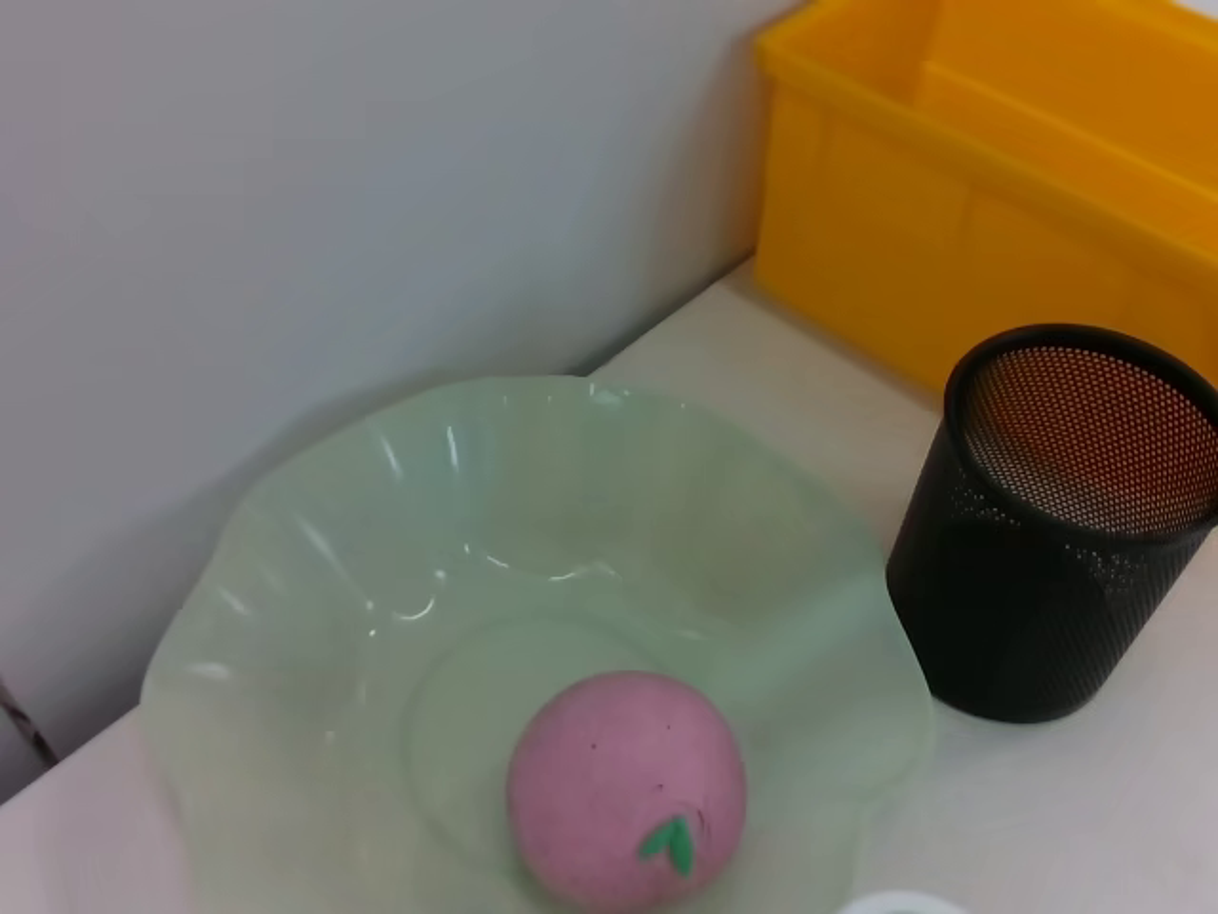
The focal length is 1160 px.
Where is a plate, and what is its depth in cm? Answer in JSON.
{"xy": [383, 574], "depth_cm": 39.8}
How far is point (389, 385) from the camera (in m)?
0.411
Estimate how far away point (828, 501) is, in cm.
37.9
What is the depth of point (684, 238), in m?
0.493
